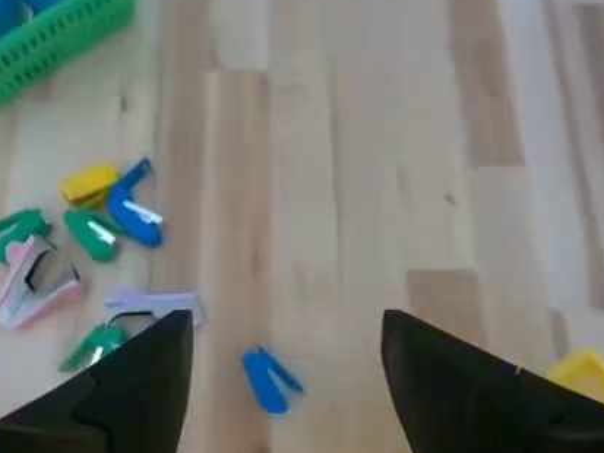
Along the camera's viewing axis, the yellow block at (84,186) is 29.4 cm out.
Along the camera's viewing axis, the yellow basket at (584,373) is 24.3 cm out.
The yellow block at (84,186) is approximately 3.3 cm in width.
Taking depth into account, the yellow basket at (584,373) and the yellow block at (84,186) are 29.9 cm apart.
